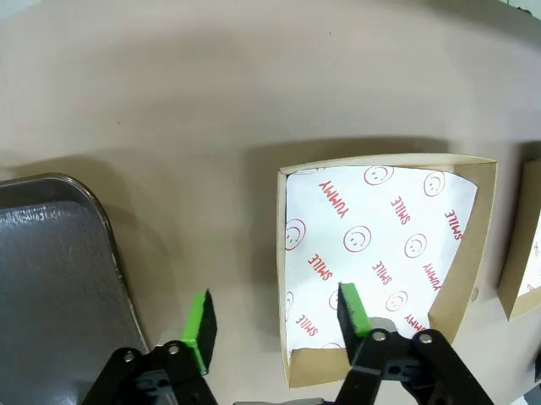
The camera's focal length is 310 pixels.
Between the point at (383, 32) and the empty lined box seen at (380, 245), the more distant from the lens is the empty lined box seen at (380, 245).
